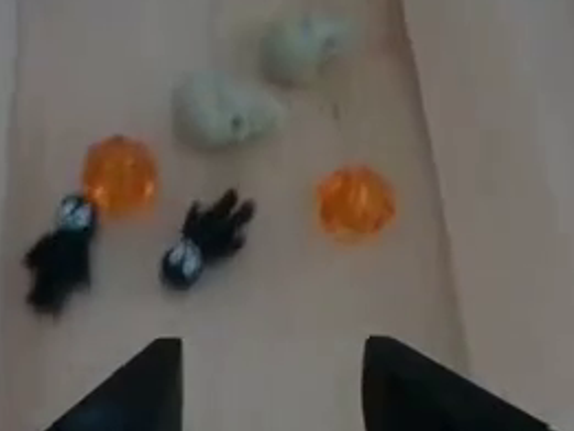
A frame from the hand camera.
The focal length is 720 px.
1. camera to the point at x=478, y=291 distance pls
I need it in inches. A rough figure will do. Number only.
9
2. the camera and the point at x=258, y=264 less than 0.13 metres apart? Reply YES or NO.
NO
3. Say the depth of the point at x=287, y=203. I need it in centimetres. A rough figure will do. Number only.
23
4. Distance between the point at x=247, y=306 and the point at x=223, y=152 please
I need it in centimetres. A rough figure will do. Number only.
5
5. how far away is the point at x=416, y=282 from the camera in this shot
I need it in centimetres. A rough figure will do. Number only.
23
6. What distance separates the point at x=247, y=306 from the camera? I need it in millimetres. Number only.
212
